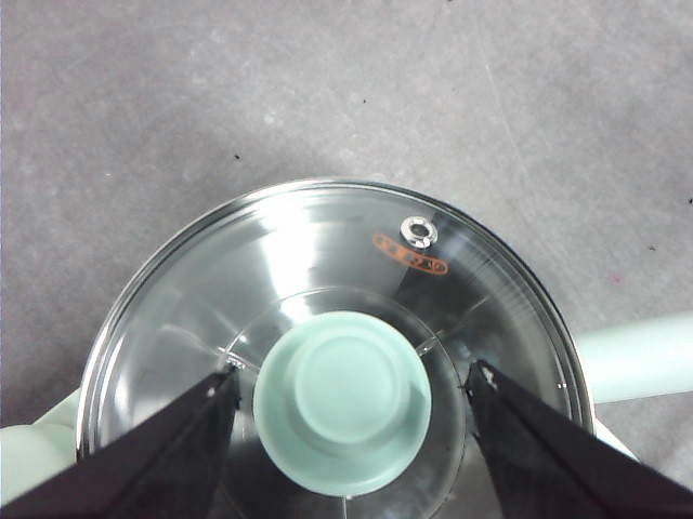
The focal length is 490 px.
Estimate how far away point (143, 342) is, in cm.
16.1
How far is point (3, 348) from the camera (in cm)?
29.4
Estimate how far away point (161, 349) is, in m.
0.166
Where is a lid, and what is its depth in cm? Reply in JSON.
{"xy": [287, 254], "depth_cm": 17.5}
